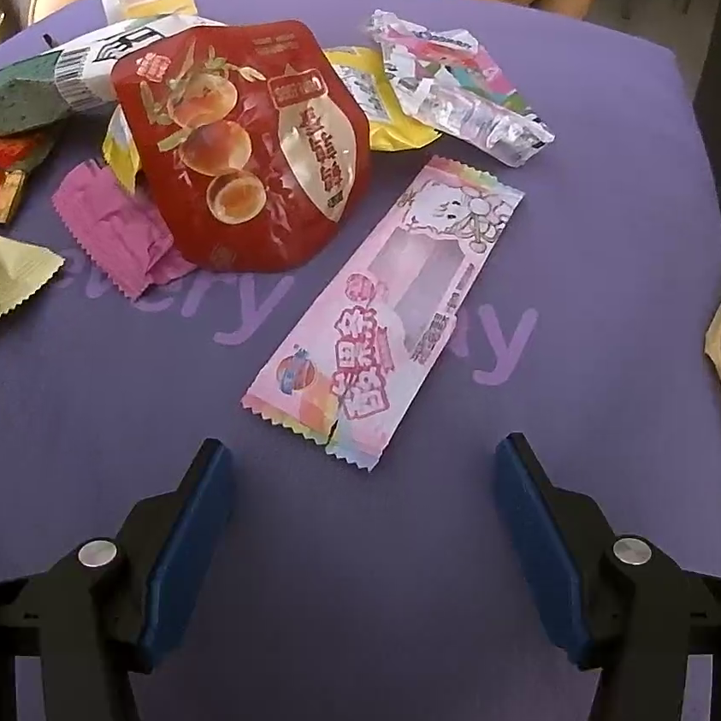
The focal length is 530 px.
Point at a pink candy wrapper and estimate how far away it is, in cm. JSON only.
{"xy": [345, 377], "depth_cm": 13.5}
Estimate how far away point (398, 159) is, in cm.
19.4
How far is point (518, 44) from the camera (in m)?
0.27
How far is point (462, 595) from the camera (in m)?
0.10
